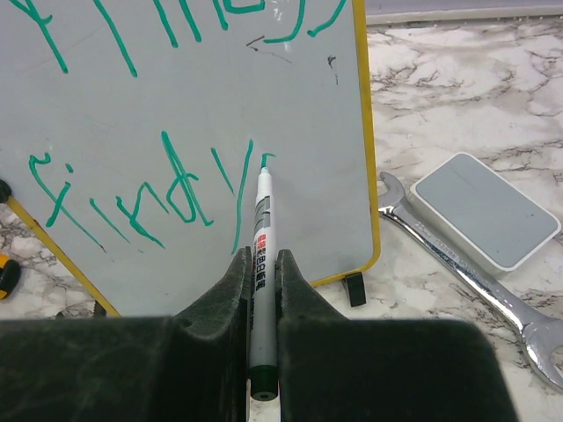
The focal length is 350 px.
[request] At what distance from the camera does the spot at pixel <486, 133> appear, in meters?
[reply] Close to 0.349 m.
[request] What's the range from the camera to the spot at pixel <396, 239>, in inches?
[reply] 12.1 in or so.
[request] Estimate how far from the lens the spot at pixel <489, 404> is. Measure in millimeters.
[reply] I'd estimate 30 mm.
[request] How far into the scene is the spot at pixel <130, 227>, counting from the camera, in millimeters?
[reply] 220 mm from the camera.
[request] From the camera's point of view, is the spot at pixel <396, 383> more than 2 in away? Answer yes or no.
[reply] No
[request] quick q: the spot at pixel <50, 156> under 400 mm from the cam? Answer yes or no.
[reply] Yes
